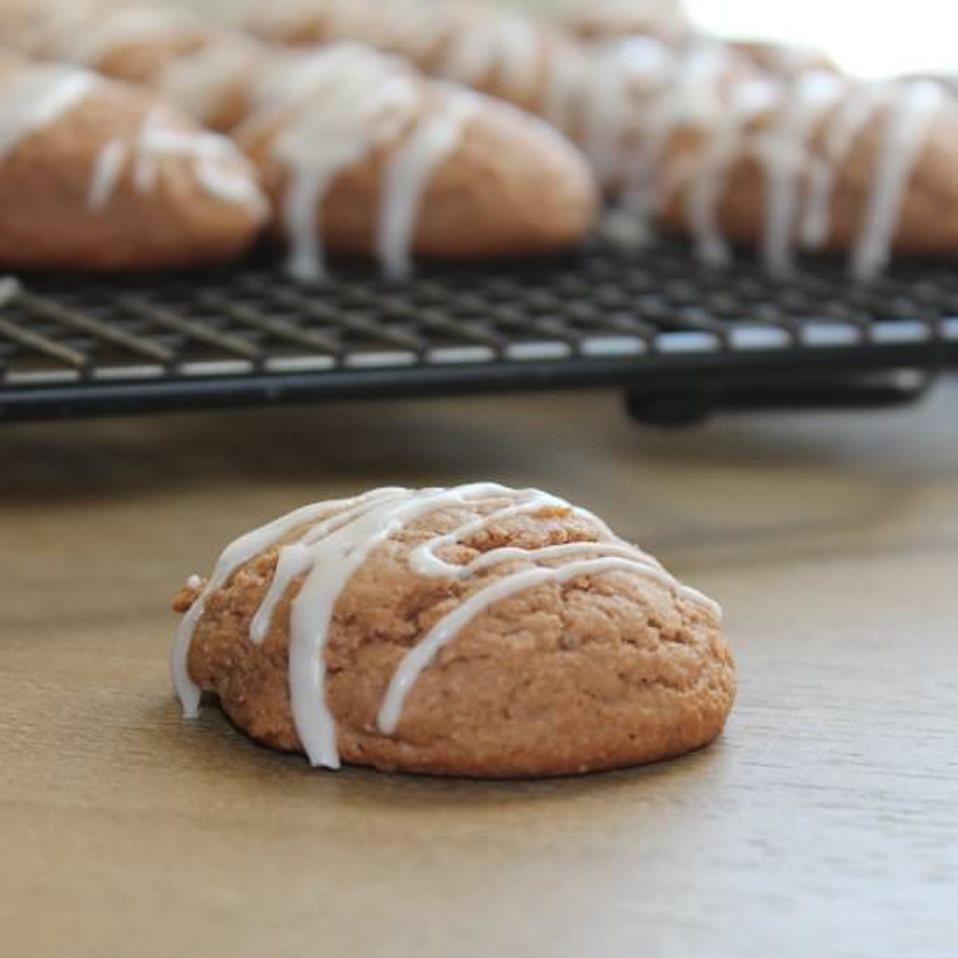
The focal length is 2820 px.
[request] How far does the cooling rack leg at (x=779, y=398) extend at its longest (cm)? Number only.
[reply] 5.2
